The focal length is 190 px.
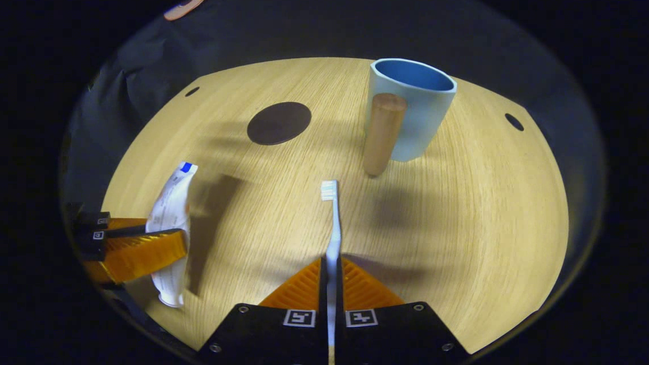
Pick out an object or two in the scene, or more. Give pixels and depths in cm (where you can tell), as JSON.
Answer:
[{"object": "dark round coaster", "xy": [279, 123], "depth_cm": 24.9}, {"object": "wooden handle", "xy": [383, 133]}, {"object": "pale blue toothbrush", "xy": [333, 249], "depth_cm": 15.2}, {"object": "light blue cup", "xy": [410, 108]}]

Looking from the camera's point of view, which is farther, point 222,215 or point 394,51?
point 394,51

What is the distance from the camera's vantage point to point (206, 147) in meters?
0.247

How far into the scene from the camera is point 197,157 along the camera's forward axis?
0.238m

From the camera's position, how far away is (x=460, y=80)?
289 mm

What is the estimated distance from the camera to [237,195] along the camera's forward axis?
0.197m

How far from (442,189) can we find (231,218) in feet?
0.790

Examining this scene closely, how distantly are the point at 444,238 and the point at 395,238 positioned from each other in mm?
56

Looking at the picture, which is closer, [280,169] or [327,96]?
[280,169]

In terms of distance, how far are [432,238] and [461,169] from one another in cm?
11.2

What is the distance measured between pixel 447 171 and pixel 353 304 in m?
0.197

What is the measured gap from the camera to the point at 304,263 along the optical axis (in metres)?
0.154

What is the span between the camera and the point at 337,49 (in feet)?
1.091

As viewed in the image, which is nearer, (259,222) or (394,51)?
(259,222)

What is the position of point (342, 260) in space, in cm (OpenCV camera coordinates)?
(1.4, 7.1, 13.2)

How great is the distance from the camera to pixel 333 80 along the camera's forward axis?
0.304 meters

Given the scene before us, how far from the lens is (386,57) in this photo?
32.0cm

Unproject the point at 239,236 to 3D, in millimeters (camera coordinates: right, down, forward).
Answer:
(-90, 65, 170)
